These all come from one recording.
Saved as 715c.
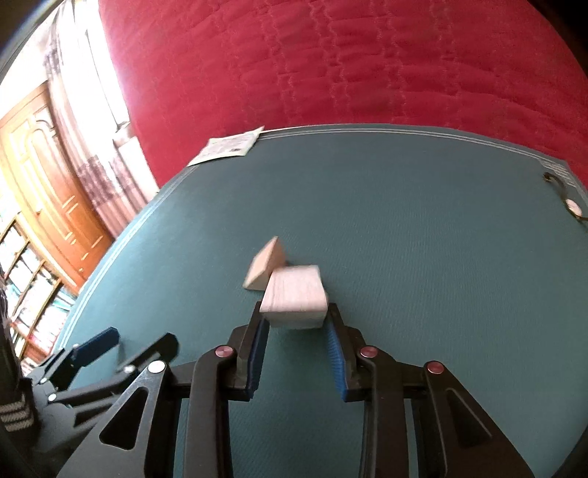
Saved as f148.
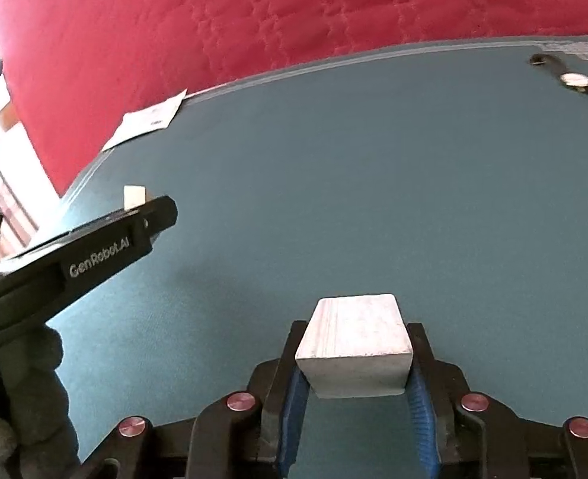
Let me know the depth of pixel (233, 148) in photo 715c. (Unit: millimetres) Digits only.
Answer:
372
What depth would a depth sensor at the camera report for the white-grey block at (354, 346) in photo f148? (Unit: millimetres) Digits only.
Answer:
96
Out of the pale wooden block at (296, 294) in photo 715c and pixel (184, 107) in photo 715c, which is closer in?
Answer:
pale wooden block at (296, 294) in photo 715c
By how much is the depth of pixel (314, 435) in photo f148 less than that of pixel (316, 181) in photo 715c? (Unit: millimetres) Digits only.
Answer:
97
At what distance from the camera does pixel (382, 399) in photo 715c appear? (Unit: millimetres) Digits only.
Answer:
52
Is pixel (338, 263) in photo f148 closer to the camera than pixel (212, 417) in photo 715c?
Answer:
no
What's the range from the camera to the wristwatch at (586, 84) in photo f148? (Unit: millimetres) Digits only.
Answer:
240
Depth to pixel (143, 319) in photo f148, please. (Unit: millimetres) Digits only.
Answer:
229
